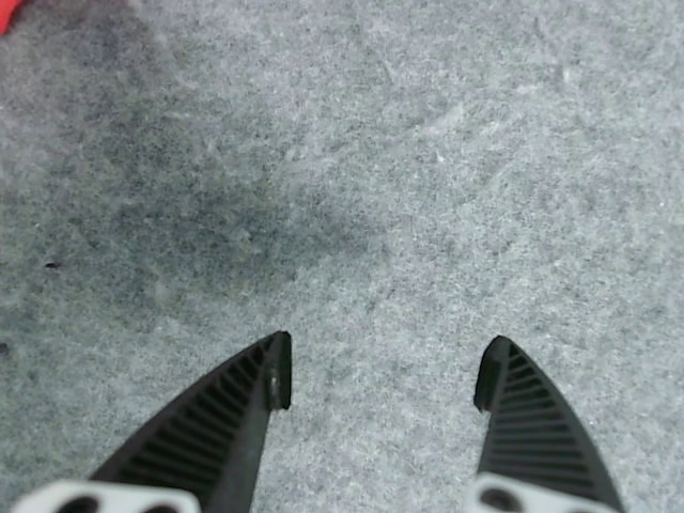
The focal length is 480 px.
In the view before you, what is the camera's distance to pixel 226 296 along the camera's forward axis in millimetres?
173

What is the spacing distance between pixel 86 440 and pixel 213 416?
0.336 ft

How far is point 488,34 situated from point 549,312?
0.108 metres

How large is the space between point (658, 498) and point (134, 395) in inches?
7.59

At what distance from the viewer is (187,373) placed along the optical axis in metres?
0.170

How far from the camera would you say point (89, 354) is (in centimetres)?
16.9

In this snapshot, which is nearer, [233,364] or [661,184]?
[233,364]

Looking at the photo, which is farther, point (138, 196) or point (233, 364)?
point (138, 196)

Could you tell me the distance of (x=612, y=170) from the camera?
0.601ft

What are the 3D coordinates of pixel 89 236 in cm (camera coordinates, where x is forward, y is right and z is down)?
(17.2, -9.2, -0.7)

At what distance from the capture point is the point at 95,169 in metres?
0.174

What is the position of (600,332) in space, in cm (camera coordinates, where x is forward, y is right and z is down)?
(17.9, 9.3, 2.8)

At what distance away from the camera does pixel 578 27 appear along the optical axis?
0.187 meters

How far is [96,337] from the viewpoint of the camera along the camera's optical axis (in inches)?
6.67

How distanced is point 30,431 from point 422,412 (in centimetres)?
13.7

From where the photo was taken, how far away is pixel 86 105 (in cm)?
17.5

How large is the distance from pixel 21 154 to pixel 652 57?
0.785 ft

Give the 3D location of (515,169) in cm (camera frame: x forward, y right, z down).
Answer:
(18.2, 6.3, -3.3)

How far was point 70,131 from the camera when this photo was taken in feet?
0.573
